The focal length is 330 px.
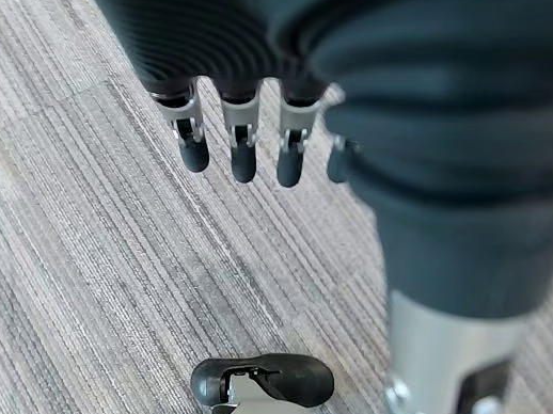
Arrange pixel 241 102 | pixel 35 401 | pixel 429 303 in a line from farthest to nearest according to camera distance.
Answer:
1. pixel 35 401
2. pixel 241 102
3. pixel 429 303

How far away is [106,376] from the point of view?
425 mm

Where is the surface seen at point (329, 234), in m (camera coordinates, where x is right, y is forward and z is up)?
(0.079, 0.491, -0.041)

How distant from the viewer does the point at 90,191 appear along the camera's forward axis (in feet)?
1.590

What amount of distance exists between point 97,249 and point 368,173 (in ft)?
1.578

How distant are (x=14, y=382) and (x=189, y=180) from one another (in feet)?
1.096

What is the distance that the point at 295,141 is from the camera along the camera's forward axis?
0.161 meters

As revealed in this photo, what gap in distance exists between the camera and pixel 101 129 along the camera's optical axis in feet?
1.671

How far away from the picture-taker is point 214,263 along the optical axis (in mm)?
469

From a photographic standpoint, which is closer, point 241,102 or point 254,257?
point 241,102

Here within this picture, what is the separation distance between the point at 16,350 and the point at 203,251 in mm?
258

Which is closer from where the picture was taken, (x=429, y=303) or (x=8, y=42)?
(x=429, y=303)

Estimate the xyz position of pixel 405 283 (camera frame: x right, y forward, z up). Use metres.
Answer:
(0.032, 0.081, -0.019)

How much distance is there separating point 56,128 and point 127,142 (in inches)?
3.92

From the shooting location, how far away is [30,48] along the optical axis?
53.3 centimetres

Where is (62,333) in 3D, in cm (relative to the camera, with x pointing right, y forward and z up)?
(-27.5, 43.6, -16.4)

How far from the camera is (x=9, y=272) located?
17.76 inches

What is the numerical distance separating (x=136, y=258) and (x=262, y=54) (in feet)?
1.437

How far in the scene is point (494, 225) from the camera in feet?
0.200

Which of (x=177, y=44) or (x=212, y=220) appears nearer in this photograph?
(x=177, y=44)

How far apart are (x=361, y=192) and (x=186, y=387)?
44.9cm

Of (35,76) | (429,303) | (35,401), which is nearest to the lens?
(429,303)

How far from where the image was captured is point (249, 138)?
0.179 metres
